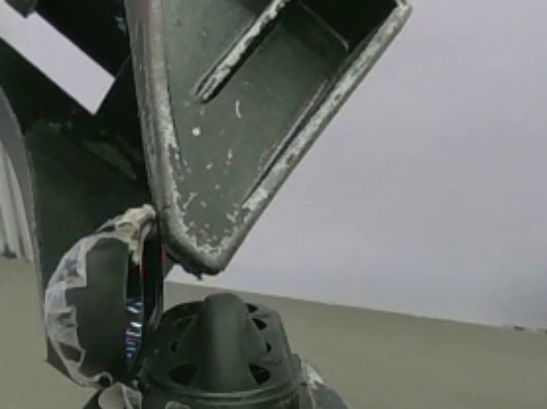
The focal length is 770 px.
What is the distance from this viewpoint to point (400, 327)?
78.0cm

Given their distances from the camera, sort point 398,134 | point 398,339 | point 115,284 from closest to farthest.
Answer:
point 115,284
point 398,339
point 398,134

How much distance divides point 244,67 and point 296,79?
1.3 centimetres

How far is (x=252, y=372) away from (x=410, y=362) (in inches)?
24.82

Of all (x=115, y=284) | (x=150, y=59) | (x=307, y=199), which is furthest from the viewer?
(x=307, y=199)

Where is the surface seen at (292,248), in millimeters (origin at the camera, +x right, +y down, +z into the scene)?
(21, 53, 899)

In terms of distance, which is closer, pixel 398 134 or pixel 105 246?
pixel 105 246

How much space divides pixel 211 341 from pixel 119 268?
0.018 meters

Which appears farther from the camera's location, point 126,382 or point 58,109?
point 58,109

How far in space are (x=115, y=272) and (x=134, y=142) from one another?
0.466 ft

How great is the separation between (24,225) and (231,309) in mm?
968

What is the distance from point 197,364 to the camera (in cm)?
11.1

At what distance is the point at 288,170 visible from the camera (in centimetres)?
16.0

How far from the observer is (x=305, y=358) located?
2.400 feet

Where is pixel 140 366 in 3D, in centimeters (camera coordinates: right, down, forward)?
(-2.0, 2.5, 11.3)

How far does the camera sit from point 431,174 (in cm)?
81.6

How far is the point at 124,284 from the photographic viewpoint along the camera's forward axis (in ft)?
0.357

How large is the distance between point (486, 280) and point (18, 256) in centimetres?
60.5

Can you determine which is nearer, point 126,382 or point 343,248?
point 126,382

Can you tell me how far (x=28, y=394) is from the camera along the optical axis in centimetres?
68.7

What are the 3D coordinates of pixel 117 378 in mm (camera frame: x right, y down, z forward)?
(-23, 26, 110)

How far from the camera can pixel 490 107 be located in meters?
0.774

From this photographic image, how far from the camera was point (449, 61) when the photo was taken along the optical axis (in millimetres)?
772
